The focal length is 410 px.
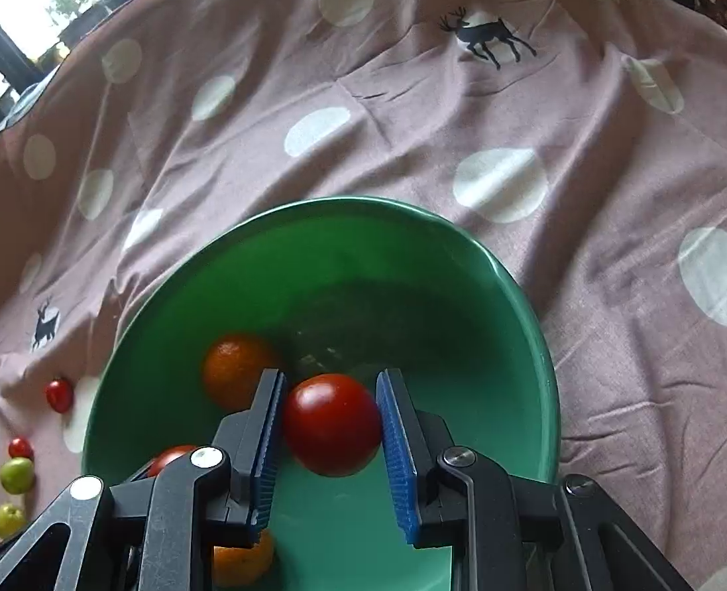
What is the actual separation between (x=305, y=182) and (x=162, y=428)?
20.2 cm

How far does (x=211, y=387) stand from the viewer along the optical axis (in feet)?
0.648

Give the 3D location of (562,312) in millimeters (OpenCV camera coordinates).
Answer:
(101, 9, 190)

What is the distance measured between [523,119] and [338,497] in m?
0.280

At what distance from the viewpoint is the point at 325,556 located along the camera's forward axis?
165 millimetres

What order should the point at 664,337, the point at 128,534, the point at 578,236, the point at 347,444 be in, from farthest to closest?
the point at 578,236
the point at 664,337
the point at 347,444
the point at 128,534

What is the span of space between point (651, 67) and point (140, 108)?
567 mm

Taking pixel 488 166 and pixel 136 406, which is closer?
pixel 136 406

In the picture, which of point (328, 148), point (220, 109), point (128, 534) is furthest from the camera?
point (220, 109)

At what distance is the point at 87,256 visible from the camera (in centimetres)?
40.3

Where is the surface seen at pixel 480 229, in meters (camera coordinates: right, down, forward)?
(0.069, -0.038, 0.231)

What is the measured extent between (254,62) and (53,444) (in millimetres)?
460

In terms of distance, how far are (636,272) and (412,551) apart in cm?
17.8

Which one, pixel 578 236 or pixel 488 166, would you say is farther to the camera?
pixel 488 166

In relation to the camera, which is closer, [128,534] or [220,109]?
[128,534]

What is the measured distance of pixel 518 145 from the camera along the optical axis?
257 mm

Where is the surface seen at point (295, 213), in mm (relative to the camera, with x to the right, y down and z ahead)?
(-31, -37, 182)

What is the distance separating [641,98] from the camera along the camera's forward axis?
0.238 meters

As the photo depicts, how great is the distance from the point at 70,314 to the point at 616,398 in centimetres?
47.8

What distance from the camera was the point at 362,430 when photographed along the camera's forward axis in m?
0.103

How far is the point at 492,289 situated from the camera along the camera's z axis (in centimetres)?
13.1

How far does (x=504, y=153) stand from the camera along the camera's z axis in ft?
0.844

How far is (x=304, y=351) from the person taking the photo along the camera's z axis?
0.222 m
